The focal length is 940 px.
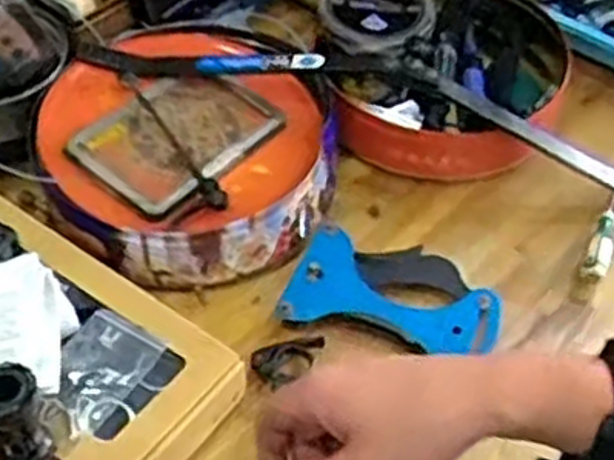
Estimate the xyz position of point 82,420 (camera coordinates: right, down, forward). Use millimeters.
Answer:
(-179, 152, 741)

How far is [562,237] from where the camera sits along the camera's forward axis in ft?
3.250

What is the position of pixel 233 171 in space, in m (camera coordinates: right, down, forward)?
(-0.070, -0.055, 0.905)

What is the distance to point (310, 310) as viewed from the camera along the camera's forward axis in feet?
2.830

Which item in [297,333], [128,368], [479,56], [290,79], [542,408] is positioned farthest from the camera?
[479,56]

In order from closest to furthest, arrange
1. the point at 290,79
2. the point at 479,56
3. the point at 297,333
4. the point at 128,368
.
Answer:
the point at 128,368 → the point at 297,333 → the point at 290,79 → the point at 479,56

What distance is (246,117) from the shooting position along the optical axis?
3.134 feet

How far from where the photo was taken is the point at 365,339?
862mm

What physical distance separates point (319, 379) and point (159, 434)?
0.296 meters

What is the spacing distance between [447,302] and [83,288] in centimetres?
33.3

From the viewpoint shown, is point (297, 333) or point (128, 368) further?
point (297, 333)

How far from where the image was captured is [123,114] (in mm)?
922

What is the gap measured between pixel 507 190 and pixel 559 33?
10.81 inches

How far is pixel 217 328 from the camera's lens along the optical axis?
0.866 metres

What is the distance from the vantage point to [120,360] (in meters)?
0.771

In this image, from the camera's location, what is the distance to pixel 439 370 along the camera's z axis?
0.465m

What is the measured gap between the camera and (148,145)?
914 millimetres

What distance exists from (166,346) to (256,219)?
15.2 centimetres

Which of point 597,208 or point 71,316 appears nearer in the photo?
point 71,316

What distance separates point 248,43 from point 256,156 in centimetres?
15.7

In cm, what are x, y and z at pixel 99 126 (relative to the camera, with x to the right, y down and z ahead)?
(-19.8, -9.8, 90.7)

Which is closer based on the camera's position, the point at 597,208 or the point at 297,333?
the point at 297,333

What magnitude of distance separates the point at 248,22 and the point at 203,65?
0.119m
